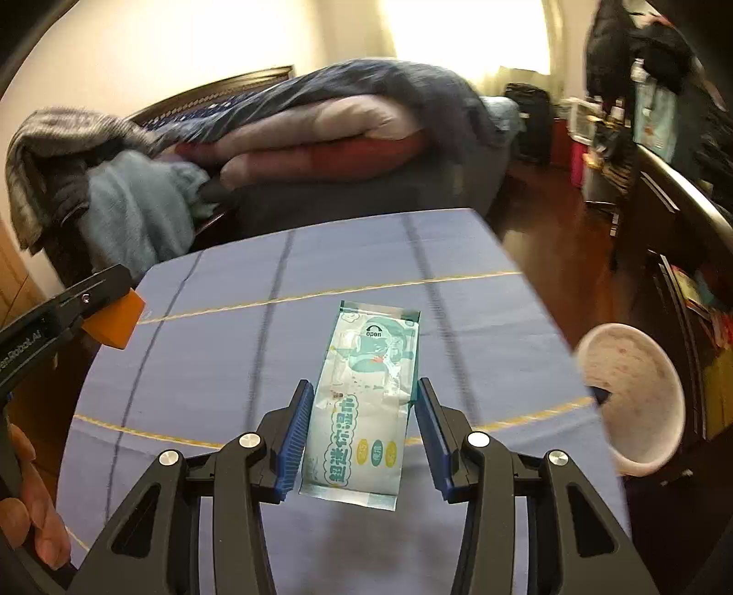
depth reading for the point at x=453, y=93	33.9 cm
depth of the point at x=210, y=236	68.8 cm
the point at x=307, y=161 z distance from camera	49.4 cm
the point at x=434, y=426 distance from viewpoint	8.2 cm
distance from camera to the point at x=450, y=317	24.1 cm
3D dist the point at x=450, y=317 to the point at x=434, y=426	17.2 cm
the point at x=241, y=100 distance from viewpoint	149.4 cm
